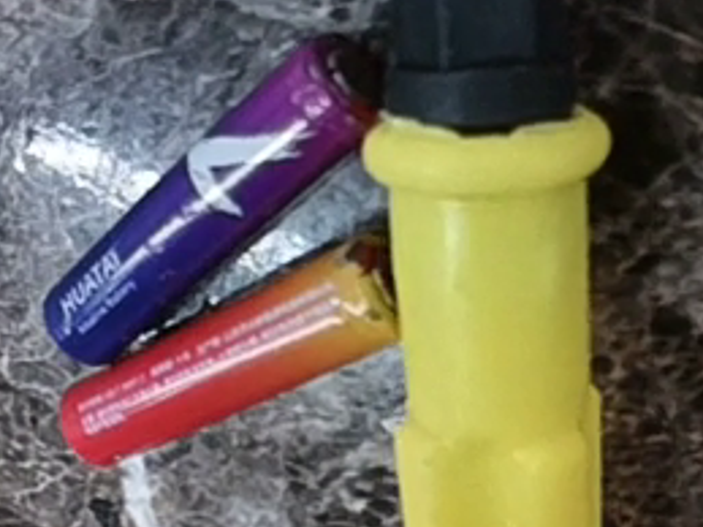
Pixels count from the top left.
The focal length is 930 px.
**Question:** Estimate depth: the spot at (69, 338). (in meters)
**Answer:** 0.093

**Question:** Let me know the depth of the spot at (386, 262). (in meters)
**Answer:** 0.082

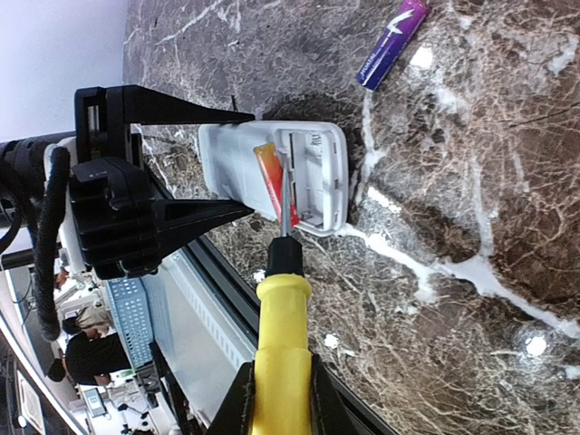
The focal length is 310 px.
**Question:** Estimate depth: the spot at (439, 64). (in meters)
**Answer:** 0.097

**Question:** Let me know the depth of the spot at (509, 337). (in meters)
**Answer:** 0.091

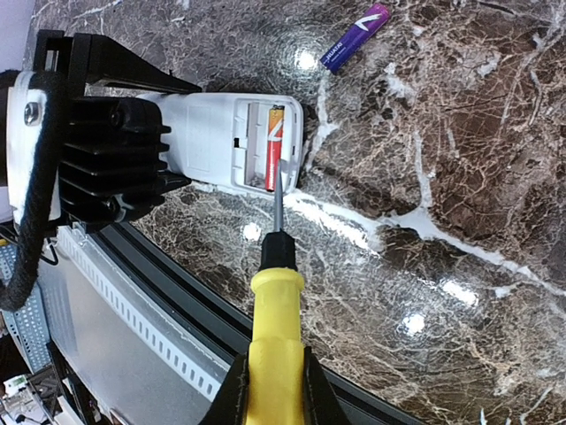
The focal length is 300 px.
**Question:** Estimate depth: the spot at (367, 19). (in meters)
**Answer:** 0.118

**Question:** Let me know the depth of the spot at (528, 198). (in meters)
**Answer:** 0.106

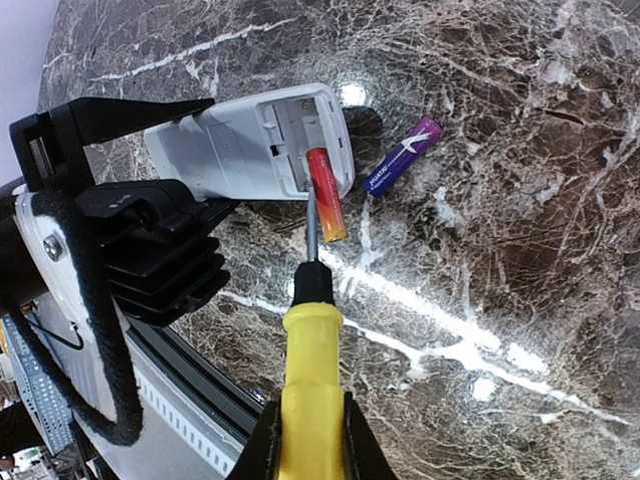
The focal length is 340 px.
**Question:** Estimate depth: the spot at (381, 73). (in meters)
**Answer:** 0.148

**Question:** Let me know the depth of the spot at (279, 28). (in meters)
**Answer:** 0.170

